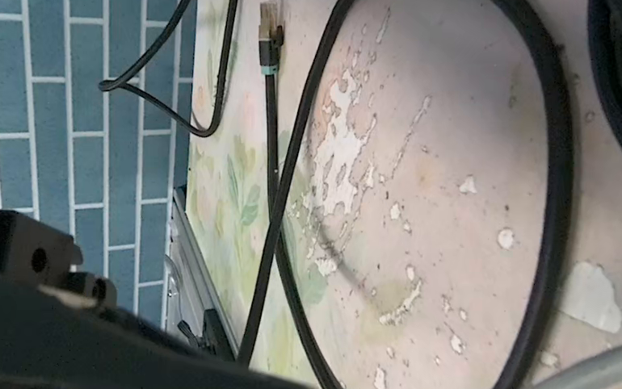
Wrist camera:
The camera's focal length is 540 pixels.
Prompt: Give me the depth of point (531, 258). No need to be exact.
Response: 18 cm.

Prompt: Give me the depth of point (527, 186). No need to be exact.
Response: 18 cm.

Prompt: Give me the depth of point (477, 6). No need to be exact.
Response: 19 cm.

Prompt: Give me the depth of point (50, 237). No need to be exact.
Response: 14 cm.

